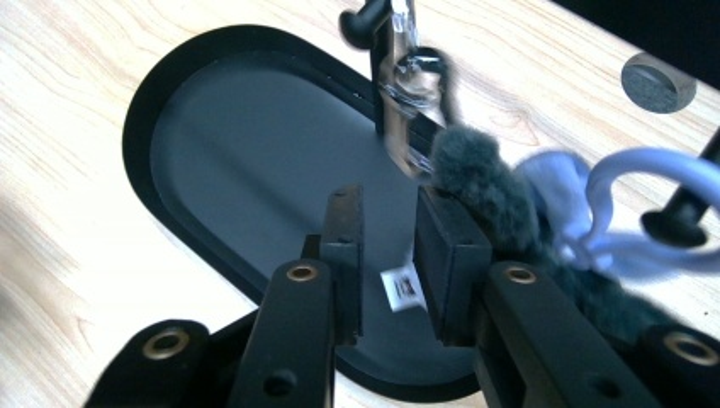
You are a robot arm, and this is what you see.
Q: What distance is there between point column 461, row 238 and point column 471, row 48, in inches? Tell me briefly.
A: 9.6in or so.
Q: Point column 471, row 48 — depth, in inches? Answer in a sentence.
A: I'd estimate 10.9in.
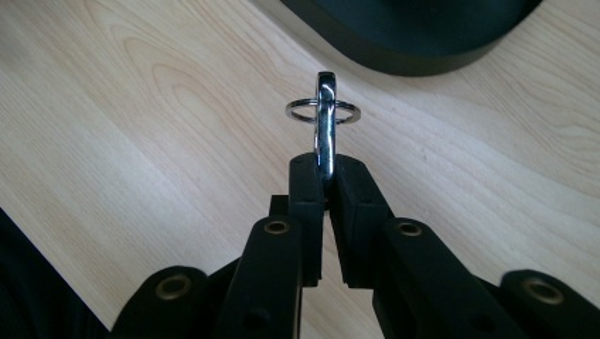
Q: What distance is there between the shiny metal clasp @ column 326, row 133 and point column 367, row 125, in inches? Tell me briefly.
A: 4.2in or so.
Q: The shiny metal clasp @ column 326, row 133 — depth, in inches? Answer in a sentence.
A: I'd estimate 3.8in.
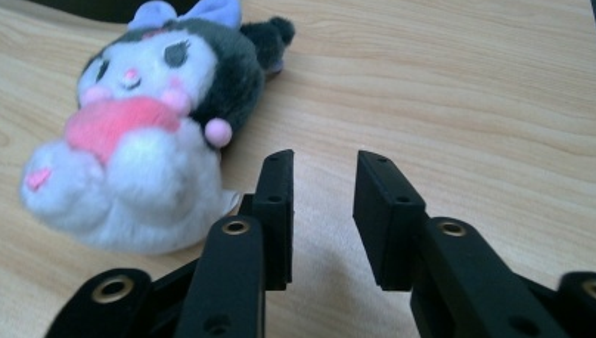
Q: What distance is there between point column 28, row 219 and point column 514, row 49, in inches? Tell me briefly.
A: 10.8in or so.
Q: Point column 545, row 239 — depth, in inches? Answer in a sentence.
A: I'd estimate 5.2in.
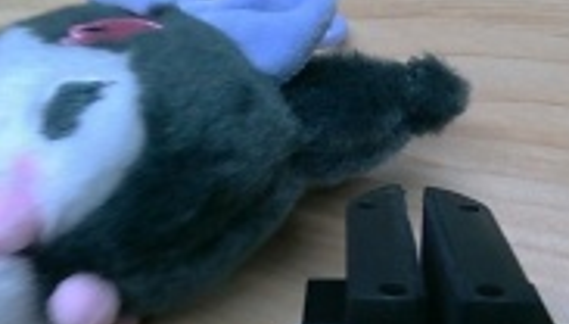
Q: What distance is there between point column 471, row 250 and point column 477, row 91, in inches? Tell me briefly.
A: 3.7in or so.
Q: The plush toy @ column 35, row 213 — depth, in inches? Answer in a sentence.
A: I'd estimate 4.2in.
